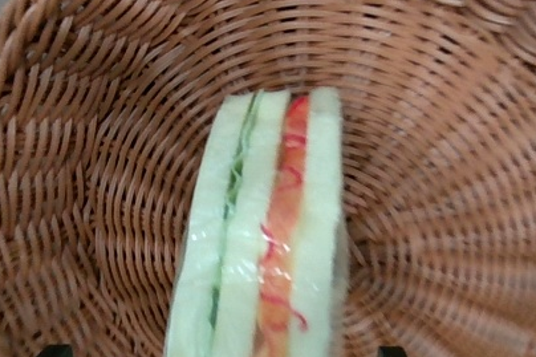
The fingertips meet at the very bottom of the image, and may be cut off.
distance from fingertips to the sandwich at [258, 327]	18 mm
